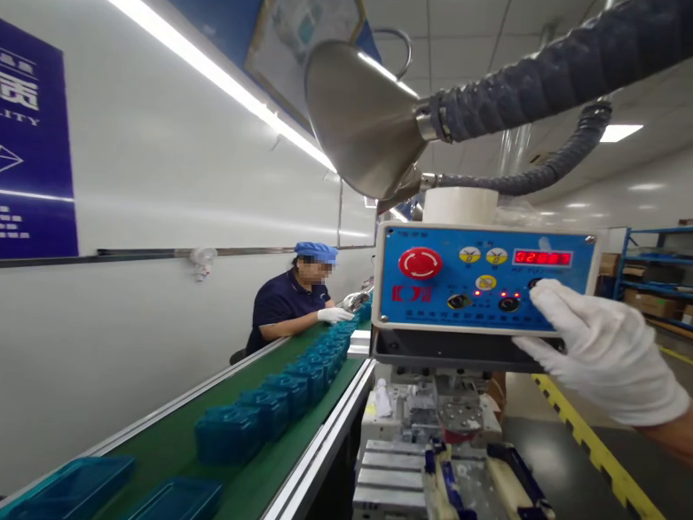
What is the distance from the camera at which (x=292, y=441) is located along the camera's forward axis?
0.611 meters

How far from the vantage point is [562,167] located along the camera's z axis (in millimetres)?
1030

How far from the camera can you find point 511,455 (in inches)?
14.99

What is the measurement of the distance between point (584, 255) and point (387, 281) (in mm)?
191

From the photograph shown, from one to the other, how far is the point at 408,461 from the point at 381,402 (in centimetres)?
19.4

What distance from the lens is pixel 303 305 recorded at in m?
1.483

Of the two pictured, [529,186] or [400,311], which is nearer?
[400,311]

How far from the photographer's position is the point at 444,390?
396 millimetres

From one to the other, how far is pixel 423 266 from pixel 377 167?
0.550 m

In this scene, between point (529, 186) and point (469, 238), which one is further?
point (529, 186)

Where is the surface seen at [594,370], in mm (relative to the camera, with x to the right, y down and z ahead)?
(190, 114, 176)

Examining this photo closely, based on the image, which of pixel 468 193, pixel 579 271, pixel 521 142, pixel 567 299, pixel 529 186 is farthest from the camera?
pixel 521 142

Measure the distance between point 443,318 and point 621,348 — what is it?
14.4 centimetres

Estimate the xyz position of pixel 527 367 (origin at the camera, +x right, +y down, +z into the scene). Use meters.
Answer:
(0.193, 0.154, 0.259)

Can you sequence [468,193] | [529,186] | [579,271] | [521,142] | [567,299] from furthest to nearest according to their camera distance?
[521,142], [529,186], [468,193], [579,271], [567,299]

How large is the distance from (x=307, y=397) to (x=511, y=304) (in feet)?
2.145

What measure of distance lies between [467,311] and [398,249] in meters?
0.107

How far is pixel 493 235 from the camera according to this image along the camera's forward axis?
0.239 meters

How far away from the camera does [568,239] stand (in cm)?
22.3

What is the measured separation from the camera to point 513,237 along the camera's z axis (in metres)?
0.234

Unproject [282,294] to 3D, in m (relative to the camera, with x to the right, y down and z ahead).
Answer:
(-0.300, 0.224, 1.441)

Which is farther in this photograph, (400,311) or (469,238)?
(400,311)

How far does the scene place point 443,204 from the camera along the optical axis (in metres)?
0.310
